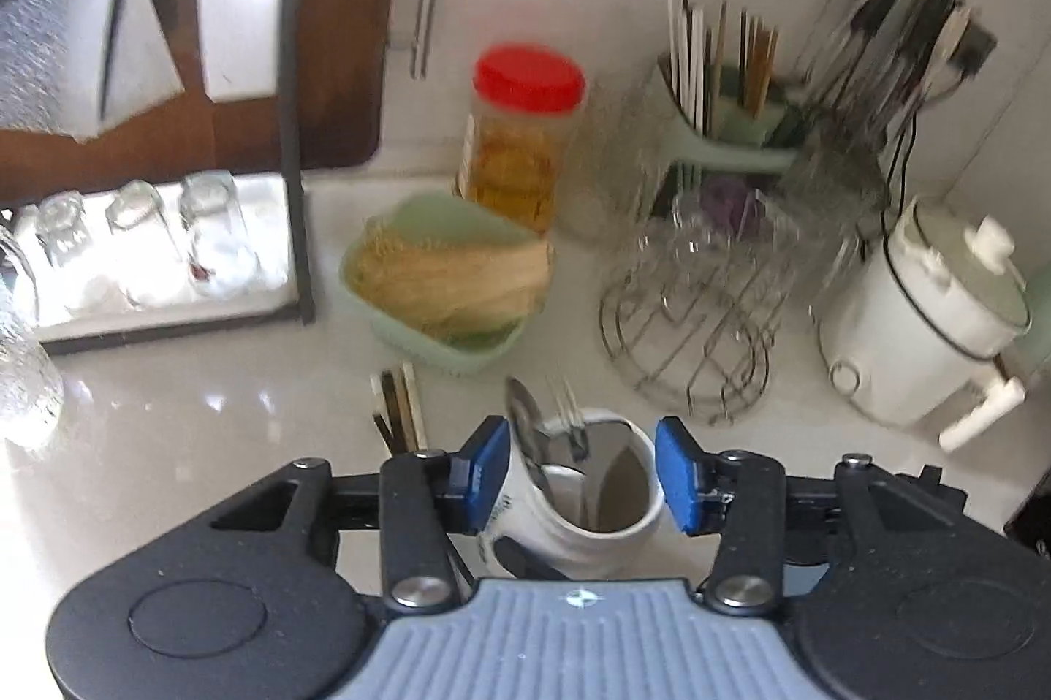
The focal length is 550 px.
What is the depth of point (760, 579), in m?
0.062
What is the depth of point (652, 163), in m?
0.456
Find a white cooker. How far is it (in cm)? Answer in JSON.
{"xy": [927, 326], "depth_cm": 41.9}
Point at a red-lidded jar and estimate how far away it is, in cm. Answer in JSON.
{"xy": [522, 135], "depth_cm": 42.7}
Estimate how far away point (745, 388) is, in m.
0.485
